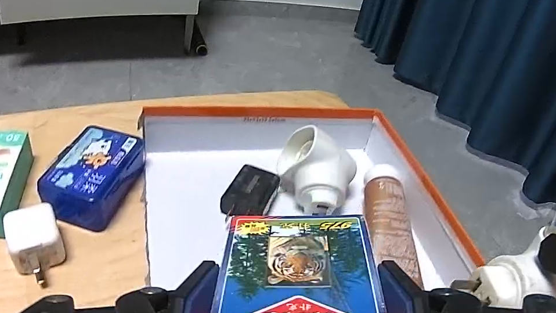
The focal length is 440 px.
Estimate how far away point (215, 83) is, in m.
1.301
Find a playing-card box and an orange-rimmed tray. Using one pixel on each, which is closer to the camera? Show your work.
Playing-card box: pixel (298, 298), depth ≈ 12.4 cm
Orange-rimmed tray: pixel (187, 191), depth ≈ 36.2 cm
Depths: 12.4 < 36.2
Closer: playing-card box
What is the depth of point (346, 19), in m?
1.938
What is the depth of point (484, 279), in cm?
19.5
